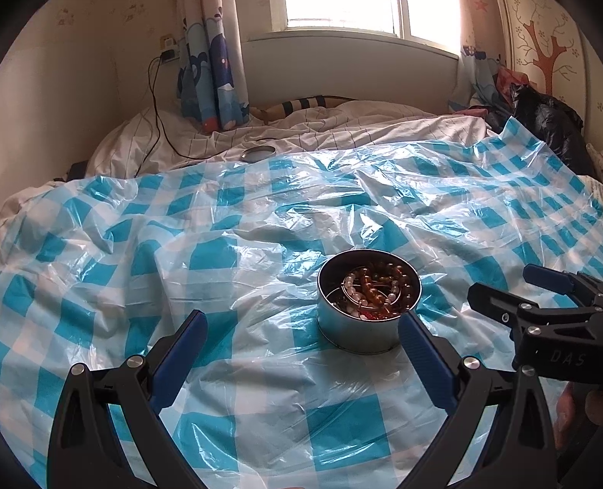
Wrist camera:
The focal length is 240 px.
| range to the round tin at pixel column 366, row 303 | 8.1 inches |
| checked plastic sheet (x, y) | column 211, row 260 |
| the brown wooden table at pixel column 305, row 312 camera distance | no brown wooden table in view |
